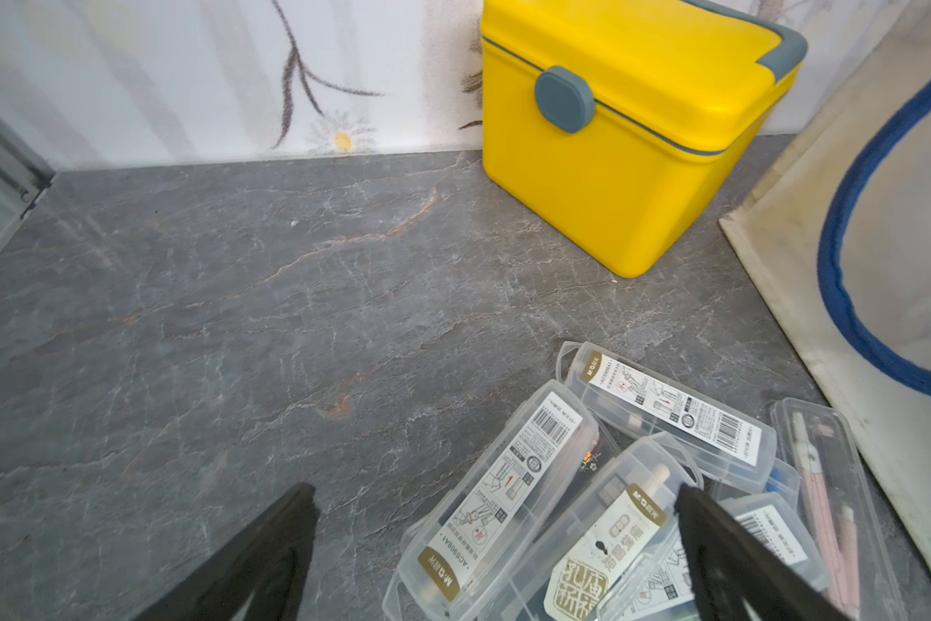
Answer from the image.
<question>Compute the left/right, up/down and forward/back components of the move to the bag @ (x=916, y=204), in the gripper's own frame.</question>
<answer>right: 23.8 centimeters; up: 4.1 centimeters; forward: 13.9 centimeters</answer>
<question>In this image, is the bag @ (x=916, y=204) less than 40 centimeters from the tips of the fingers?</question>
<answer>yes</answer>
